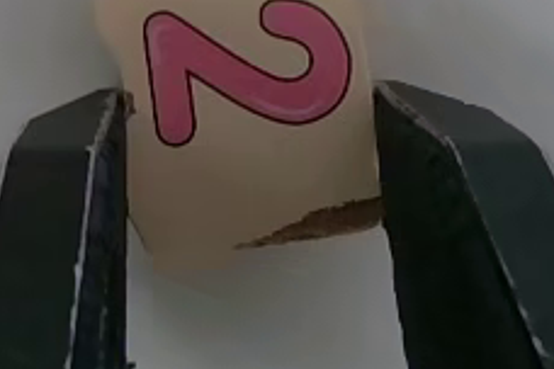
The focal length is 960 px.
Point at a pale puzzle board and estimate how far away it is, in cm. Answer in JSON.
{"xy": [232, 15], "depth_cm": 10.3}
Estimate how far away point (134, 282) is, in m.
0.101
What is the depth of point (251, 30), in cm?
10.2
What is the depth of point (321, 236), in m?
0.096
